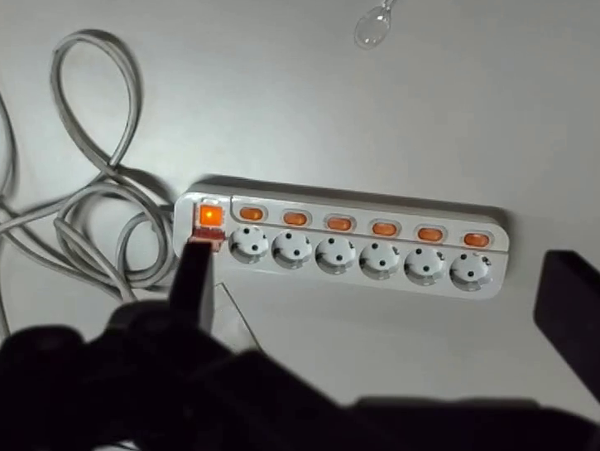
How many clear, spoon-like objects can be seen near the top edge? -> One
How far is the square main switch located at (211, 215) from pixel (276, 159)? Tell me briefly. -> Close to 0.085 meters.
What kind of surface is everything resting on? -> A plain, pale grey or white surface
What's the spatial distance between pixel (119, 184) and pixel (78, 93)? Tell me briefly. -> About 0.099 meters, straight-line.
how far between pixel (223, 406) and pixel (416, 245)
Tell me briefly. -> 0.503 meters
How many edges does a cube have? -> Twelve
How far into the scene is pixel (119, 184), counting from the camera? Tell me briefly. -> Close to 0.612 meters.
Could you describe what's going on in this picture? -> A white power strip with a row of round sockets and orange switches lies on a pale surface, with its grey cable looped to the left. The square switch at its left end is glowing orange. Dark gripper parts fill the bottom of the view, and a clear, rounded object sits at the top edge.
